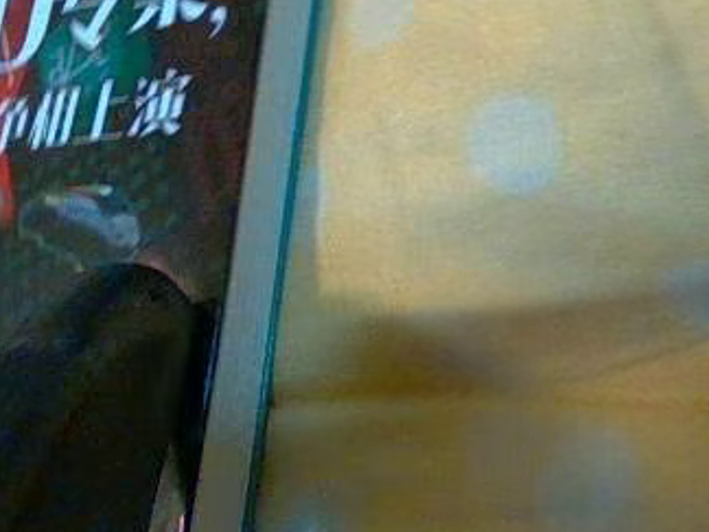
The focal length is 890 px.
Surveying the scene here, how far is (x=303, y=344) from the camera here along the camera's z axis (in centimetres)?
10.8

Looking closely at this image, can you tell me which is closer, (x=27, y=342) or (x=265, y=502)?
(x=27, y=342)

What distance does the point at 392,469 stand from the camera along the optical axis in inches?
4.08

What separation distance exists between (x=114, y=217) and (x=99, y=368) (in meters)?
0.04

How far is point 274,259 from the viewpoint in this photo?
109 mm

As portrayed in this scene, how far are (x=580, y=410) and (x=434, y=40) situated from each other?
47 millimetres

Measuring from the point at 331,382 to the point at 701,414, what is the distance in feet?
0.14

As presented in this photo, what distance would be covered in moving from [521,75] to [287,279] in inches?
1.47

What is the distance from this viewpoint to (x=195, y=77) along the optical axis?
0.11 meters

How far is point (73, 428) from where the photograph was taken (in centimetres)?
7.0

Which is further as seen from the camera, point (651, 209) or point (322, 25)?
point (322, 25)

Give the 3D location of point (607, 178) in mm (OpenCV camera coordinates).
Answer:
(27, -9, 94)

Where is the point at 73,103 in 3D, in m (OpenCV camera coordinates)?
(-0.039, -0.023, 0.125)

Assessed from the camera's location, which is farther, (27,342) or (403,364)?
(403,364)

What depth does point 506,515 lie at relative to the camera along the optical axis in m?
0.10

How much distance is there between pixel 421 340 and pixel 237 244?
0.03 metres

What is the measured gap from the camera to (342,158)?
108 millimetres

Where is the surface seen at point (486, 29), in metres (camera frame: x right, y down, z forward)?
(0.016, -0.028, 0.103)

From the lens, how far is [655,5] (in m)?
0.10

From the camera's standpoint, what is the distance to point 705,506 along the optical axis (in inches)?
3.54

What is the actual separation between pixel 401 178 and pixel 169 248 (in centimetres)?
3.0
